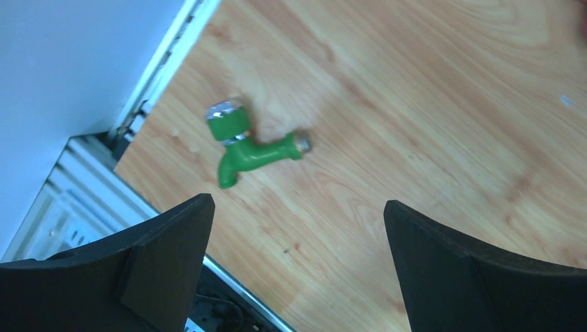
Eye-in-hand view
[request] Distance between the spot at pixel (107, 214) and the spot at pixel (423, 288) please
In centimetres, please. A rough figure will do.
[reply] 39
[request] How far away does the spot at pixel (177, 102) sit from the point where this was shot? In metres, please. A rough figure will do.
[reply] 0.32
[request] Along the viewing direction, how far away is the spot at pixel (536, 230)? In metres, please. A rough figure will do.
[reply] 0.27
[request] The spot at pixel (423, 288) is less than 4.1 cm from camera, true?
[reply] No.
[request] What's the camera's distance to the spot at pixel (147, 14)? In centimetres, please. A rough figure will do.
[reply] 29
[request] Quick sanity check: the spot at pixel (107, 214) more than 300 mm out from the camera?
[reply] Yes.
